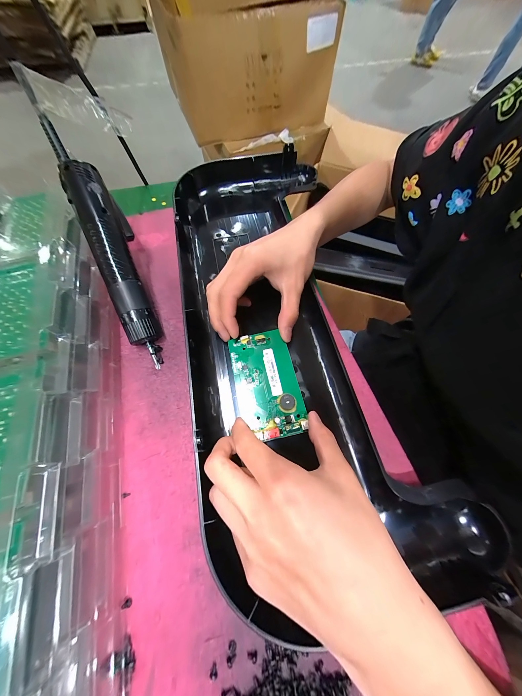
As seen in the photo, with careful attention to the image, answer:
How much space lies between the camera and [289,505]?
0.126 m

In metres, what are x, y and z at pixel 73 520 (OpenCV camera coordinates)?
(-0.142, 0.131, 0.174)

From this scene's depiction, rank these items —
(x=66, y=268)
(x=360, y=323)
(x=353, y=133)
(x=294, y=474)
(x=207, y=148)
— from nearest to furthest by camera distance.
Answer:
(x=294, y=474) → (x=66, y=268) → (x=360, y=323) → (x=207, y=148) → (x=353, y=133)

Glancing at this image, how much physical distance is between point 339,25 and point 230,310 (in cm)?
107.3

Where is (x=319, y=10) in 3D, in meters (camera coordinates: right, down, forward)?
(0.171, -0.988, 0.671)

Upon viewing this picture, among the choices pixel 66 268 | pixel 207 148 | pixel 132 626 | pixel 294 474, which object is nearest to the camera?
pixel 294 474

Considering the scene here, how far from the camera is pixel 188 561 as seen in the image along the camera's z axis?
0.178 metres

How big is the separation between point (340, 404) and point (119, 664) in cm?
24.3

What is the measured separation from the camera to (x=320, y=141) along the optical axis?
90.9 cm

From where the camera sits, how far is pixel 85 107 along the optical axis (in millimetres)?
242

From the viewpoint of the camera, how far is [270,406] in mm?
215

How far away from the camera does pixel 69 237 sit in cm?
24.9

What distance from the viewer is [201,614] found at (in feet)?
0.542

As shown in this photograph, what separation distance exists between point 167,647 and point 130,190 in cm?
54.3

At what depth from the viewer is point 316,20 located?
0.673 meters

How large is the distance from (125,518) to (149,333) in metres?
0.162

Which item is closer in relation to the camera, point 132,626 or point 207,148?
point 132,626

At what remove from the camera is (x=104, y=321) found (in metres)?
0.255

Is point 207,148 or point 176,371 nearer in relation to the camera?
point 176,371

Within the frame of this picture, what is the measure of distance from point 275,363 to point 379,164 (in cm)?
31.1

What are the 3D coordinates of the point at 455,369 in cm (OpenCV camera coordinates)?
(22.4, 2.5, 26.3)

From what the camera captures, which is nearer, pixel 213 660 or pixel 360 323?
pixel 213 660

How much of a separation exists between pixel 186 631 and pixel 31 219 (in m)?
0.415
